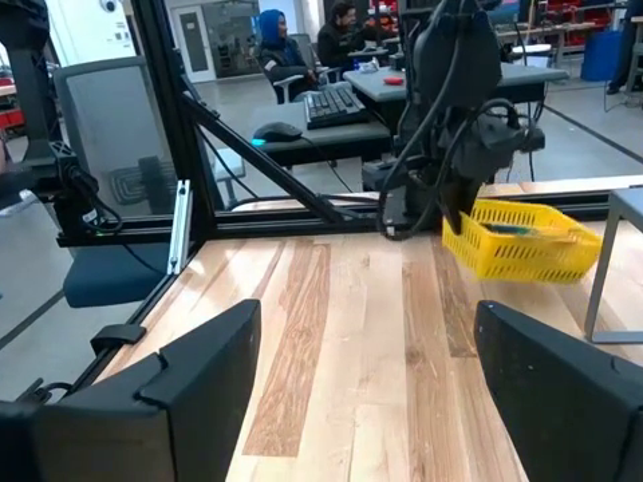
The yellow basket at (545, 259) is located 388 mm from the end effector's fingertips.
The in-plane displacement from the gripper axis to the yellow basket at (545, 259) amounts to 208 mm to the right and 113 mm down.
